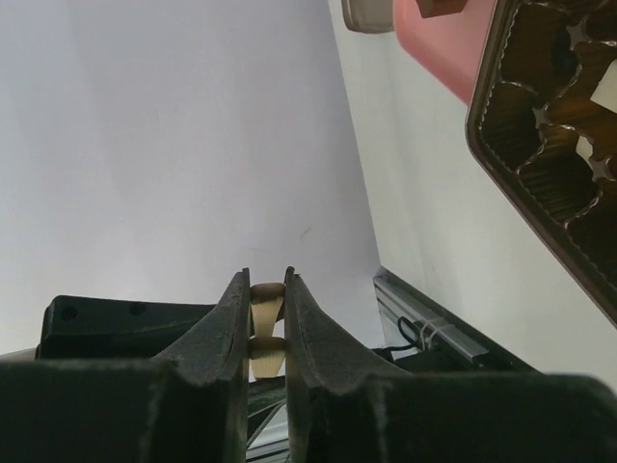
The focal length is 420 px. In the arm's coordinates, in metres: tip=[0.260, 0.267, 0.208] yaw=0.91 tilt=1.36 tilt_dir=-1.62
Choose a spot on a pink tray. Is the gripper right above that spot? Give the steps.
Pink tray: at (442, 40)
Where the gripper would land: right of the picture
Error right in the picture ≈ -0.161 m
Error up in the picture ≈ -0.208 m
Picture right, in the arm's axes = (cos(yaw), sin(yaw)) = (cos(0.91), sin(0.91)) = (0.614, 0.790)
Picture up, in the arm's axes = (-sin(yaw), cos(yaw)) = (-0.790, 0.614)
Move = error right * picture right + error up * picture up = -0.161 * (0.614, 0.790) + (-0.208) * (-0.790, 0.614) = (0.065, -0.255) m
Target = tip + move = (0.260, 0.267) + (0.065, -0.255) = (0.325, 0.012) m
Length of the move = sqrt(0.065^2 + (-0.255)^2) = 0.263 m
Lined up (within 0.02 m)? 0.263 >= 0.02, so no
